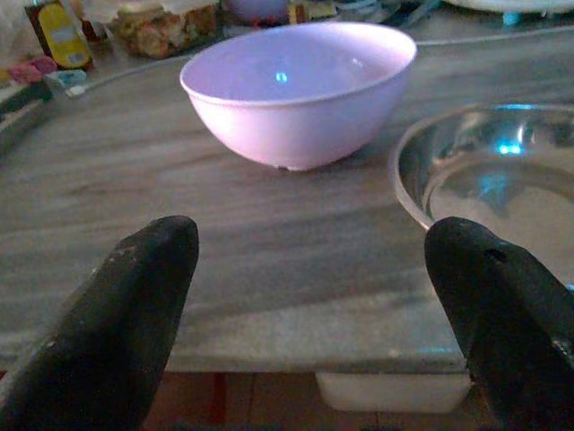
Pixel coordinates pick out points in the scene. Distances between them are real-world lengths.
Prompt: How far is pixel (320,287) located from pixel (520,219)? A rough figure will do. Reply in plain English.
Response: The straight-line distance between pixel (320,287) and pixel (520,219) is 108 millimetres.

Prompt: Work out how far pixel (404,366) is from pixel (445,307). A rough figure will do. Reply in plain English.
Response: The estimated distance from pixel (445,307) to pixel (404,366) is 65 millimetres.

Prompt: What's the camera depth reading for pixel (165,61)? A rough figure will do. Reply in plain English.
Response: The photo places pixel (165,61) at a depth of 461 millimetres.

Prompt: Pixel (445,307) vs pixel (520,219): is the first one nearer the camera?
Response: Yes.

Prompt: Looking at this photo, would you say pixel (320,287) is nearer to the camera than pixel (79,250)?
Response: Yes.

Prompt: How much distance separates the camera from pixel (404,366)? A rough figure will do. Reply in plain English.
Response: Looking through the camera, pixel (404,366) is about 143 millimetres away.

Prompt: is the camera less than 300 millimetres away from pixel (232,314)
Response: Yes.

